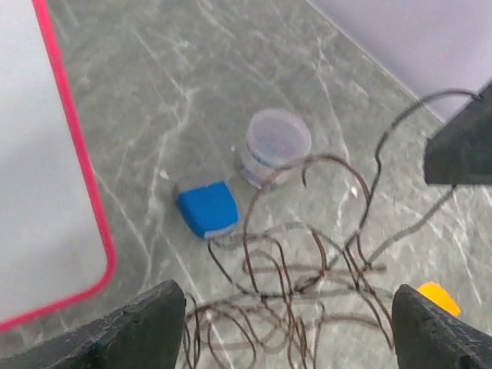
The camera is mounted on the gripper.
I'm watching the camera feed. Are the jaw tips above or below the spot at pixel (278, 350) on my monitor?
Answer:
Above.
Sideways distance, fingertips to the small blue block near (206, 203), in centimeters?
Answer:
8.1 left
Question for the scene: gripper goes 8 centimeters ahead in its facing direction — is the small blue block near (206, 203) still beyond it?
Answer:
Yes.
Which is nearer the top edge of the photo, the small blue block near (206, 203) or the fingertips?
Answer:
The small blue block near (206, 203).
